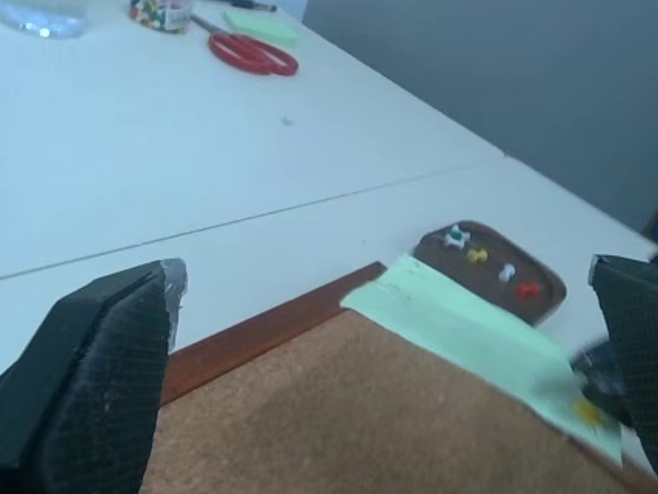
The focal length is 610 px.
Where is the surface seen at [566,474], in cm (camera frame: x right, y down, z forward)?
(10.1, 9.7, 25.8)

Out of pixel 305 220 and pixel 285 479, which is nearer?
pixel 285 479

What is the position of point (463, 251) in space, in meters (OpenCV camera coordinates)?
(0.088, 0.003, 0.397)

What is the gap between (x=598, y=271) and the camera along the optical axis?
101mm

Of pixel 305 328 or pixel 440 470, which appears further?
pixel 305 328

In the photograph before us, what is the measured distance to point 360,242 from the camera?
0.390 m

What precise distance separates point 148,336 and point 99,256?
0.718 feet

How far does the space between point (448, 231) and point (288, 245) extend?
11.8 centimetres

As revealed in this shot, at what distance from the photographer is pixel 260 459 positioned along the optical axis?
0.213 meters

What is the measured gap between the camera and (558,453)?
26.8cm

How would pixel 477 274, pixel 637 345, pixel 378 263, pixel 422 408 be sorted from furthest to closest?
pixel 477 274 > pixel 378 263 > pixel 422 408 > pixel 637 345

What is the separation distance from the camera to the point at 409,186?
490 millimetres

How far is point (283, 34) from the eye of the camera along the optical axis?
707 mm

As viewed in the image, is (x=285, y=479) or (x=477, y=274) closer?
(x=285, y=479)

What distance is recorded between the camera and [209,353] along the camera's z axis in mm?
243

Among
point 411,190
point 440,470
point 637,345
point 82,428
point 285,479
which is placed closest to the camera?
point 82,428

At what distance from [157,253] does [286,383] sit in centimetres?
10.4

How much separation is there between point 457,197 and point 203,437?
35.0 centimetres

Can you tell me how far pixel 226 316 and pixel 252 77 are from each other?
1.118ft

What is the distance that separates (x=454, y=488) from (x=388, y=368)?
6.0 centimetres

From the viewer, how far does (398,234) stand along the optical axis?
417 mm

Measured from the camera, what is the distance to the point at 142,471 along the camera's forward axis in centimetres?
8.2

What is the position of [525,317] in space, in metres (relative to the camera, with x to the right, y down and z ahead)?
(0.117, 0.042, 0.363)
